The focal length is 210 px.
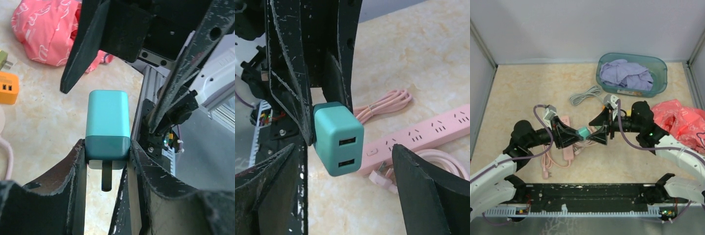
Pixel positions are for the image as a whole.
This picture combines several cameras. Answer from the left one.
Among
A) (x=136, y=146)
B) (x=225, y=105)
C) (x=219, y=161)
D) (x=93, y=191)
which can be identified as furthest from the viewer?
(x=225, y=105)

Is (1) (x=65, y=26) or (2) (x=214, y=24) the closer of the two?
(2) (x=214, y=24)

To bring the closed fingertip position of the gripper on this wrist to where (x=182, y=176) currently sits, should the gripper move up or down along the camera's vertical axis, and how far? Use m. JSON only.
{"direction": "down", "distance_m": 0.126}

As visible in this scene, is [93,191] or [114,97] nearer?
[114,97]

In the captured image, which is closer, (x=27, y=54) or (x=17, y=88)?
(x=17, y=88)

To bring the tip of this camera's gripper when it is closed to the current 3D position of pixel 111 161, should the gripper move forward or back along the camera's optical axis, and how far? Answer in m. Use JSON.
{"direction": "back", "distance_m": 0.027}

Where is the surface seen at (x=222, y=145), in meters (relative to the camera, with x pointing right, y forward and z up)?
(0.361, 0.745, -0.097)

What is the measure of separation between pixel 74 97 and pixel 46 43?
0.421 ft

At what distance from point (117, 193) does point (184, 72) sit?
30.1 centimetres

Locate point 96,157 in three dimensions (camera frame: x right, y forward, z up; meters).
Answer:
(-0.012, 0.120, -0.023)

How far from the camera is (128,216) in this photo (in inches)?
14.78

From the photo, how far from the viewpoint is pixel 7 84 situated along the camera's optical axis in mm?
362

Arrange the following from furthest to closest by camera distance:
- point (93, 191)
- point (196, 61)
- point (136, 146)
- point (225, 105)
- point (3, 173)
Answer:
point (225, 105), point (93, 191), point (3, 173), point (196, 61), point (136, 146)

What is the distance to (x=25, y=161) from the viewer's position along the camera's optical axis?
332 mm

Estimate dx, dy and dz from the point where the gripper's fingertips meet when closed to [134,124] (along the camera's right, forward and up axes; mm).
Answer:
(50, 399, 1)

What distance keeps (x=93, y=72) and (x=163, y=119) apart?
0.23 m

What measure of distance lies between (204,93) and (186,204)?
0.45 meters

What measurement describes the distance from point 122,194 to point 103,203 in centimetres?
4.6

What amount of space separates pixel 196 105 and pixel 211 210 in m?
0.46

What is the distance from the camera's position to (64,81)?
151mm

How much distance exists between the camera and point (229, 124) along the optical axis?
2.926 ft

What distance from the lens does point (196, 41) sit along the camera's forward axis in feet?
0.48

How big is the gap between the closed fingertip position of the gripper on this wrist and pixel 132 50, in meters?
0.10

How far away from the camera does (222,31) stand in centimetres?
14.5

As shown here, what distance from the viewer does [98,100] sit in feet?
0.43

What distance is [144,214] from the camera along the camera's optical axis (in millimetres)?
65

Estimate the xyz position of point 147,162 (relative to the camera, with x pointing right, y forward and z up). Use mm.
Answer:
(14, 103, -22)
